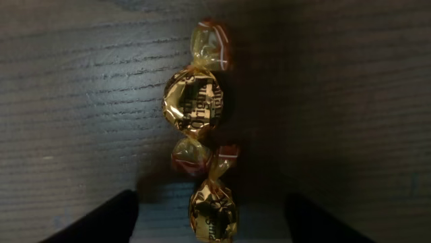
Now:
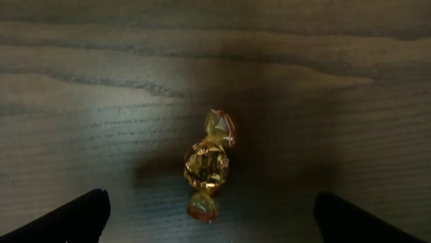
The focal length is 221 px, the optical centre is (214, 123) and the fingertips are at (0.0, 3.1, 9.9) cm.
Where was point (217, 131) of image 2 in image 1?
[206, 52]
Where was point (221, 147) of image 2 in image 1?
[211, 73]
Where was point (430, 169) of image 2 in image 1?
out of view
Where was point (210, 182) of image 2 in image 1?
[197, 122]
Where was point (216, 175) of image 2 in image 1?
[205, 111]
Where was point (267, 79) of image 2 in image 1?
out of view
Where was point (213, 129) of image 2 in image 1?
[200, 50]
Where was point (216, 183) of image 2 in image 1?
[205, 123]
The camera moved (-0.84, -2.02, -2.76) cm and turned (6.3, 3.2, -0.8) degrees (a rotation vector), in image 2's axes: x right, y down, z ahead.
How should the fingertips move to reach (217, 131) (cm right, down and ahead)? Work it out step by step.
Same point in image 1: (206, 52)
Lens distortion: small
Corrected for the turn = (206, 52) rotated by (-6.3, -3.2, 0.8) degrees = (195, 78)
Parallax in y = 78 - 131 = -53 px
Pixels from centre = 78 - 123 = -45 px
Depth = (focal length × move down - pixels from centre × move ahead) / parallax = (221 × (-2.02) - (-45) × (-2.76)) / (-53) = (-446.42 - 124.2) / (-53) = -570.62 / (-53) = 10.8 cm
Right of the camera = (x - centre x) × depth / focal length = (217 - 214) × 10.8 / 221 = 0.1 cm
Down from the camera = (y - centre y) × depth / focal length = (131 - 123) × 10.8 / 221 = 0.4 cm
Offset = (right, down, depth) - fingertips = (0.1, 0.4, 10.8) - (0.0, 3.1, 9.9) = (0.1, -2.7, 0.9) cm
Between the fingers? no
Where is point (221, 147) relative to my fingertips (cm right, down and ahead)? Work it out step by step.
Same point in image 1: (211, 73)
Lens distortion: small
Corrected for the turn = (211, 73) rotated by (-6.3, -3.2, 0.8) degrees = (199, 98)
Parallax in y = 98 - 147 = -49 px
Pixels from centre = 98 - 123 = -25 px
Depth = (focal length × move down - pixels from centre × move ahead) / parallax = (221 × (-2.02) - (-25) × (-2.76)) / (-49) = (-446.42 - 69) / (-49) = -515.42 / (-49) = 10.5 cm
Right of the camera = (x - centre x) × depth / focal length = (221 - 214) × 10.5 / 221 = 0.3 cm
Down from the camera = (y - centre y) × depth / focal length = (147 - 123) × 10.5 / 221 = 1.1 cm
Offset = (right, down, depth) - fingertips = (0.3, 1.1, 10.5) - (0.0, 3.1, 9.9) = (0.3, -2.0, 0.6) cm
Between the fingers? maybe
